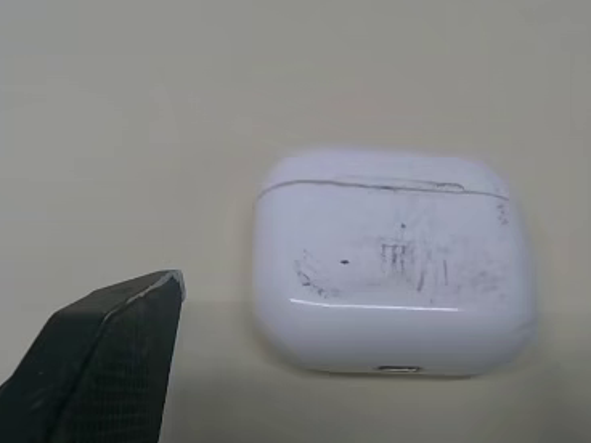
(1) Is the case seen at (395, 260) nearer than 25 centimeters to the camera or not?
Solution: yes
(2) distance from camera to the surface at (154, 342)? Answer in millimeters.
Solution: It's about 88 millimeters away.
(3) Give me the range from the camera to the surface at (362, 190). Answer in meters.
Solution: The surface at (362, 190) sits about 0.111 meters away.
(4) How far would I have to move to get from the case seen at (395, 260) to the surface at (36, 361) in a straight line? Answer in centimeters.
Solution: Just about 5.6 centimeters.
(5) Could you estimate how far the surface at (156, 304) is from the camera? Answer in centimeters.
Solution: It's 9.0 centimeters away.
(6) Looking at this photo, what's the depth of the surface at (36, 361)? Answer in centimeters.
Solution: It's 6.9 centimeters away.
